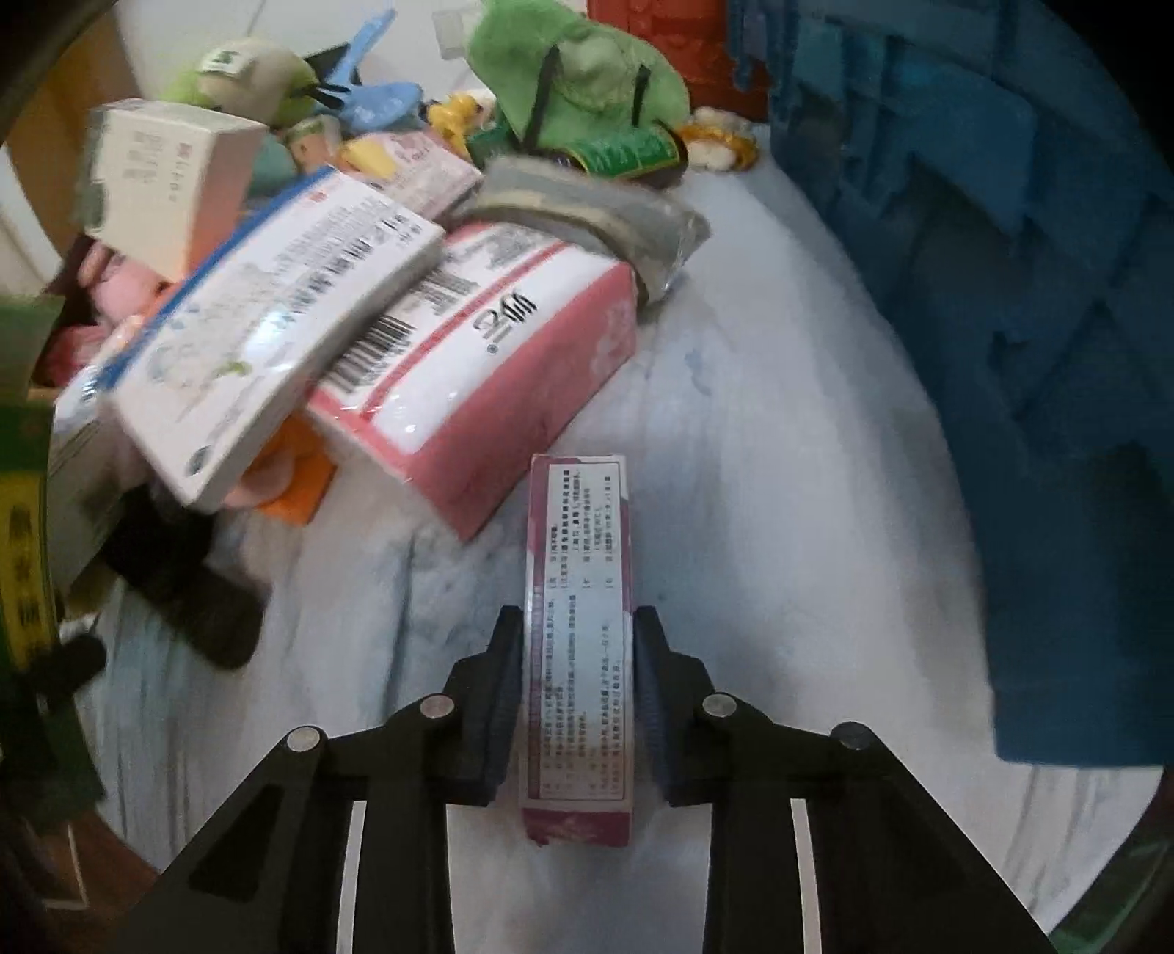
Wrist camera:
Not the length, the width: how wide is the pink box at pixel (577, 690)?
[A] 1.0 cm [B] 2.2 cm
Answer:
B
